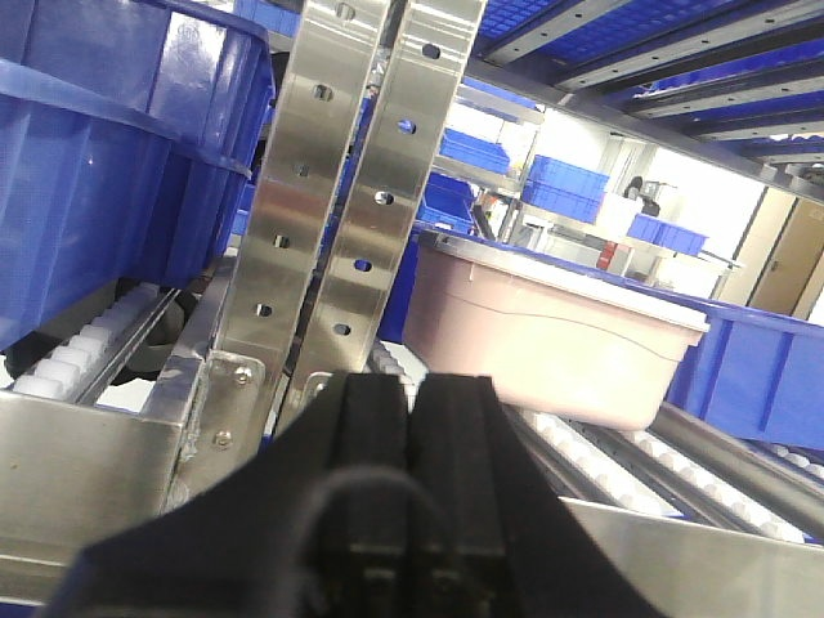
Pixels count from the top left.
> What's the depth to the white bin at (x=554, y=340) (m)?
0.665m.
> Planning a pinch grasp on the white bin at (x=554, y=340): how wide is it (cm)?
15.6cm.
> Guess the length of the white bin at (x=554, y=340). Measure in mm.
309mm.
